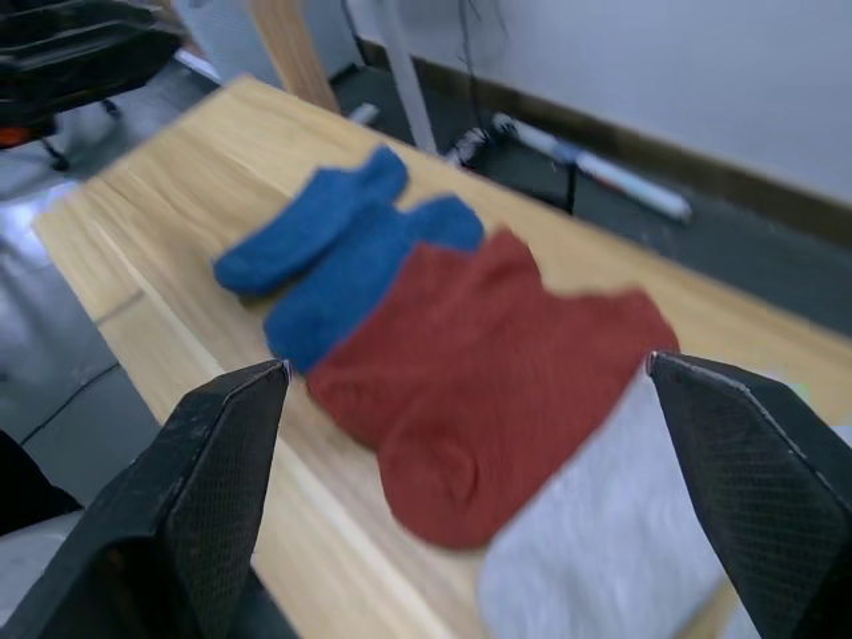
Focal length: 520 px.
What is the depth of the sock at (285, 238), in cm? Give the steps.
True size ≈ 17.7 cm
Opposite edges: (223, 286), (396, 155)
Size in pixels = √((396 − 223)² + (286 − 155)²) = 217 px
Distance from the camera = focal length × true size / size in pixels = 520 × 17.7 / 217 = 42.4 cm
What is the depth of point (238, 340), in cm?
37.7
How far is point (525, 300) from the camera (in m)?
0.323
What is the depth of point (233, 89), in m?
0.630
